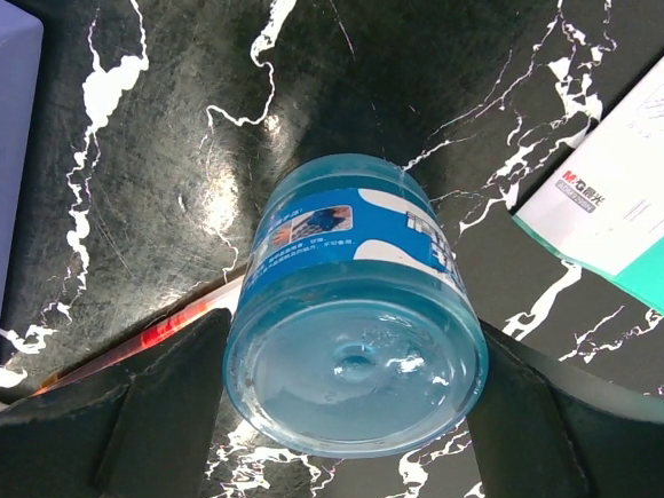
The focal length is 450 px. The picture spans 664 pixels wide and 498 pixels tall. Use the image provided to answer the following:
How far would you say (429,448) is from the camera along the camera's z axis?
0.240 metres

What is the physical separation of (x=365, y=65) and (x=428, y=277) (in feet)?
0.239

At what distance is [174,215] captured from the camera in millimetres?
164

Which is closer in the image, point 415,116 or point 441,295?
point 441,295

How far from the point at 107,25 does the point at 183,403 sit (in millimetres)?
107

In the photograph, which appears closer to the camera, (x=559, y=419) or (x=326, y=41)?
(x=559, y=419)

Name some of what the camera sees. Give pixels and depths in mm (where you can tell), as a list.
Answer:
- blue round bottle (355, 349): 100 mm
- red pen (144, 344)
- green book (637, 211): 150 mm

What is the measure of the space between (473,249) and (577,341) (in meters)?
0.075

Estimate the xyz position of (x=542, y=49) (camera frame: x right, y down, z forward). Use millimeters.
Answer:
(62, -59, 131)

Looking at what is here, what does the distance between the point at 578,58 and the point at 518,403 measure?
105 mm

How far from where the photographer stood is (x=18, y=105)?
0.436 ft

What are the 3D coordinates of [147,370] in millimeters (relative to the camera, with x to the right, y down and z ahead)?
(-39, 25, 94)

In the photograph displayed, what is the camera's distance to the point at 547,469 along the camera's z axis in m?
0.077

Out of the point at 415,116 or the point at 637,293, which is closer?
the point at 415,116

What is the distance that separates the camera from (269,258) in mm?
108

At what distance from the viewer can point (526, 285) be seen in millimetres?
179

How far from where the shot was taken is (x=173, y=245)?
0.560 ft

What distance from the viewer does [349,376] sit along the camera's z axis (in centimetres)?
10.6
